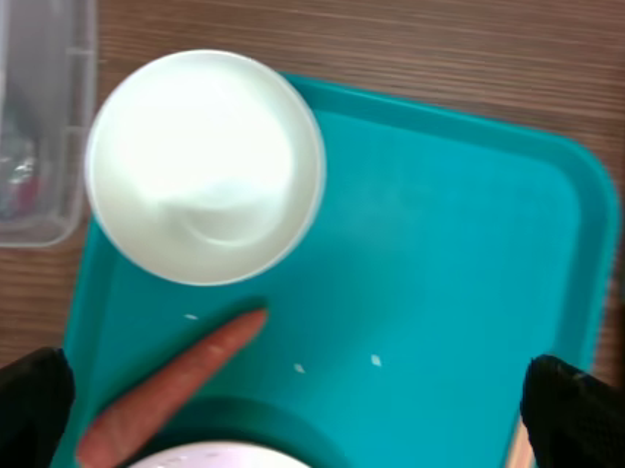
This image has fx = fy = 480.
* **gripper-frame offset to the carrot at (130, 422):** 9.1 cm left, 14.6 cm down and 10.7 cm forward
